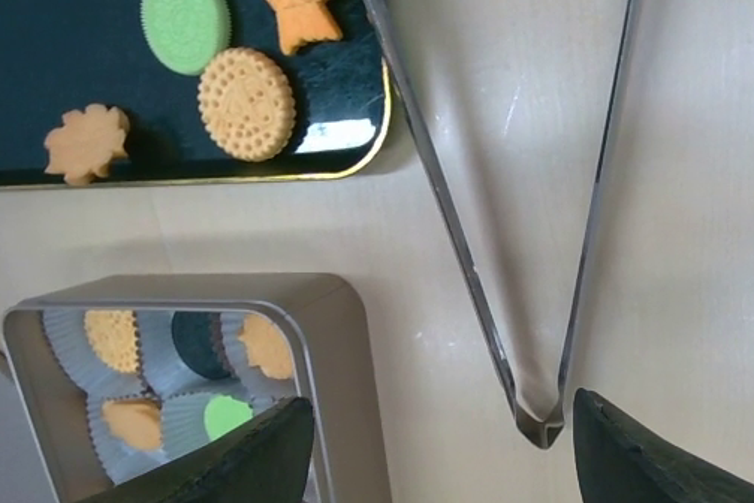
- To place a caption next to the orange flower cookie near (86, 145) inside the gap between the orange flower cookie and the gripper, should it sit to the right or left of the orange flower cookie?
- Right.
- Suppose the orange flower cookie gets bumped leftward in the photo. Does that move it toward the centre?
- No.
